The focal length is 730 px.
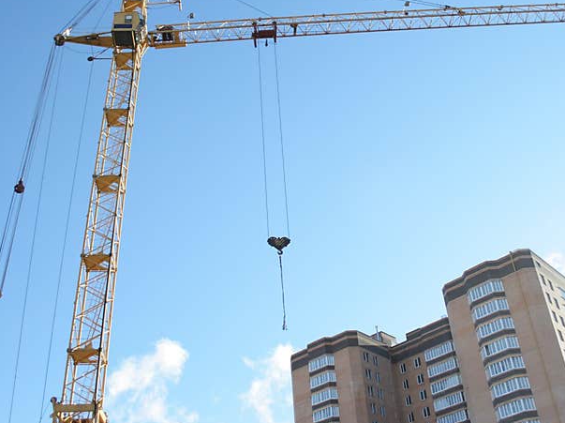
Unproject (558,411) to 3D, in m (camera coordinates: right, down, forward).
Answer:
(26.42, 19.07, 69.09)

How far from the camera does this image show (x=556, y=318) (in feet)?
250

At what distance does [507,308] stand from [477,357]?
6293 millimetres

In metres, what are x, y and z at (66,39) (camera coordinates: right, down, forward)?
(-16.47, -13.07, 55.94)

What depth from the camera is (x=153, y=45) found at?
58.9 meters

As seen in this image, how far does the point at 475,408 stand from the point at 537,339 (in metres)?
9.74

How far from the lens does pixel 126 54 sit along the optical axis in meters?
54.6

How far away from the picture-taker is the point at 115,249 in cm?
4618

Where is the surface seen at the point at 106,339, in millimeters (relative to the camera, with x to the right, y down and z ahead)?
(-10261, 7425, 42932)

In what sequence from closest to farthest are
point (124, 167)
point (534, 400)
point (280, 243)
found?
1. point (280, 243)
2. point (124, 167)
3. point (534, 400)

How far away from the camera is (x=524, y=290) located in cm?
7758

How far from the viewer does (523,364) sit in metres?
73.6

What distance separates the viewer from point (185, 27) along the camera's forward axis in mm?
63424

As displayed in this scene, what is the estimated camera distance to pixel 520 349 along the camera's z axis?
74610 millimetres

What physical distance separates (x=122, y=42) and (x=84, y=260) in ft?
57.9

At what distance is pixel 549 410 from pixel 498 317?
1164 centimetres

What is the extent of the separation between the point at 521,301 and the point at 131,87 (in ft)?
155

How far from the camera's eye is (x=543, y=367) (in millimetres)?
72136

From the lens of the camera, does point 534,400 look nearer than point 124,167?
No

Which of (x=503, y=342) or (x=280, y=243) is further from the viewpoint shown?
(x=503, y=342)

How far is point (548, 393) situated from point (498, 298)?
12240 mm

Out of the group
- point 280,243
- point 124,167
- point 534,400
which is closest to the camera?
point 280,243

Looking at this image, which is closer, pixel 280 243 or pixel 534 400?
pixel 280 243
